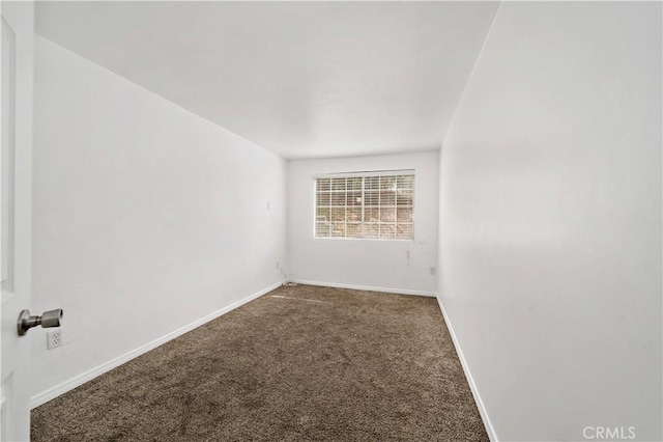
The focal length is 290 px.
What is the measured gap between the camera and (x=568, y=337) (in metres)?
0.87

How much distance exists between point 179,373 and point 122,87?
2300mm

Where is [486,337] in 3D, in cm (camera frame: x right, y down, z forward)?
(91, 69, 172)

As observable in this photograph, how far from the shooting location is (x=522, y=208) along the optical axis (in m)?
1.23

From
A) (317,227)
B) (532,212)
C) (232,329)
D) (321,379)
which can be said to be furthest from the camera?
(317,227)

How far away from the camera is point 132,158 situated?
245 cm

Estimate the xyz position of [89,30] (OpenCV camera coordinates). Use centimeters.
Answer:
(-147, -116, 178)

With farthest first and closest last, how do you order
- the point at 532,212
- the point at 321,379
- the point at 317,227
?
the point at 317,227 > the point at 321,379 > the point at 532,212

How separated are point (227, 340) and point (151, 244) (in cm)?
115

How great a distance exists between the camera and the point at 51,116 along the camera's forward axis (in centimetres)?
189

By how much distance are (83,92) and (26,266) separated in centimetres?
186

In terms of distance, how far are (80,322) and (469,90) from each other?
3.36 m

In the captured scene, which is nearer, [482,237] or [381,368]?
[482,237]

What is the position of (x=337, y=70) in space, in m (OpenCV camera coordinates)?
(0.04, -1.13, 2.19)

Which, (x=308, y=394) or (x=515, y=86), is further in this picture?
(x=308, y=394)

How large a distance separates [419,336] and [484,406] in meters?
1.29

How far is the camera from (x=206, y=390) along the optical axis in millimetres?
2023

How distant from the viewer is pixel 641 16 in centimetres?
62

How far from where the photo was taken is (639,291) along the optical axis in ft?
2.02

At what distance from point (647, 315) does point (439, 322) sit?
311 centimetres

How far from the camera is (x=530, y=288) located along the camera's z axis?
113cm

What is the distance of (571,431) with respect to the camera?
85 centimetres

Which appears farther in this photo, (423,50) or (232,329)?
(232,329)
